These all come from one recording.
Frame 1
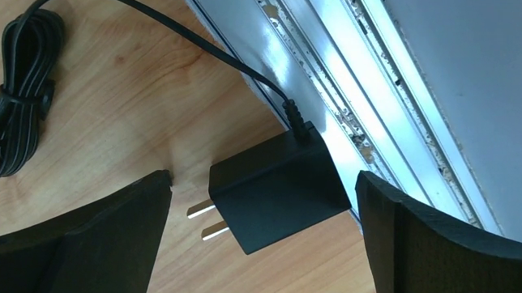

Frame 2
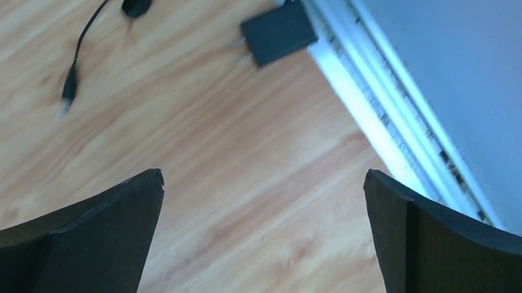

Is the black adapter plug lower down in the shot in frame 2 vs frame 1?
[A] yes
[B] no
B
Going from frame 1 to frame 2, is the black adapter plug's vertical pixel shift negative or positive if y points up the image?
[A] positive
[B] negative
A
